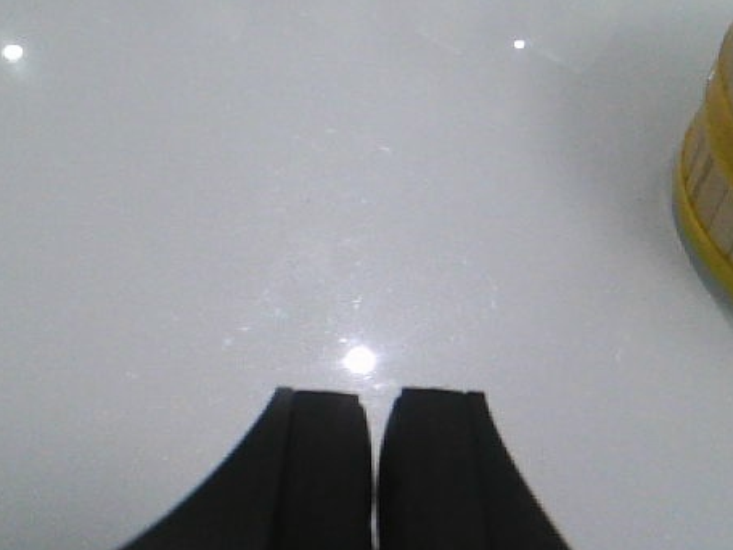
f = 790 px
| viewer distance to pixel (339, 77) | 0.504 m. |
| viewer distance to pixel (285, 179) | 0.449 m. |
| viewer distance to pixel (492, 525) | 0.083 m. |
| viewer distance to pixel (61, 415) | 0.361 m. |
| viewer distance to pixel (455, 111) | 0.482 m. |
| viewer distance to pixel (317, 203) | 0.437 m. |
